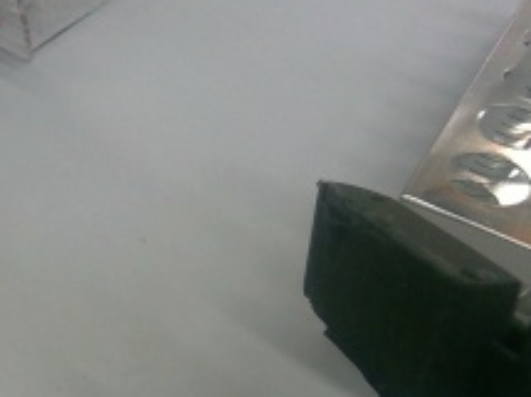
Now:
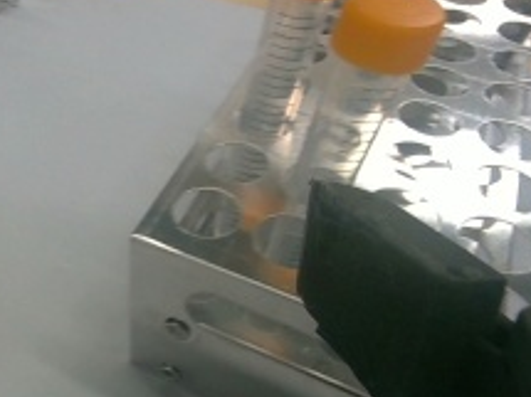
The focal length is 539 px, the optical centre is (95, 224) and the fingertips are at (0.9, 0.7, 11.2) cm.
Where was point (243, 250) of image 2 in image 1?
out of view
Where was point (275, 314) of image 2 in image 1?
out of view
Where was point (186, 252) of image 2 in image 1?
[467, 218]
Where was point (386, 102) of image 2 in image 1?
out of view
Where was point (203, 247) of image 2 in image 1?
[488, 214]
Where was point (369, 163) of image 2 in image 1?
out of view
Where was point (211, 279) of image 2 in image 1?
[498, 249]
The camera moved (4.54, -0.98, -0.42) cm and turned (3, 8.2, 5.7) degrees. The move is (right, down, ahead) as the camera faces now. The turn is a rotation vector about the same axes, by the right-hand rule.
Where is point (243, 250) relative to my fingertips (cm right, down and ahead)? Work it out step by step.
In image 1: out of view, so can't triangulate
Depth: about 14.0 cm
Right of the camera = (x - centre x) * depth / focal length = (243 - 95) * 14.0 / 539 = 3.8 cm
Down from the camera = (y - centre y) * depth / focal length = (250 - 224) * 14.0 / 539 = 0.7 cm
Offset = (right, down, depth) - fingertips = (3.8, 0.7, 14.0) - (0.9, 0.7, 11.2) = (2.9, 0.0, 2.8) cm
Would the fingertips close on that exact spot? no
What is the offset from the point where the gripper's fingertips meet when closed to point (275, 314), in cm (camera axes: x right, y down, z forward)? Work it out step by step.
In image 1: out of view, so can't triangulate
Depth: about 13.6 cm
Right of the camera = (x - centre x) * depth / focal length = (275 - 95) * 13.6 / 539 = 4.5 cm
Down from the camera = (y - centre y) * depth / focal length = (314 - 224) * 13.6 / 539 = 2.3 cm
Offset = (right, down, depth) - fingertips = (4.5, 2.3, 13.6) - (0.9, 0.7, 11.2) = (3.6, 1.6, 2.4) cm
Would the fingertips close on that exact spot? no
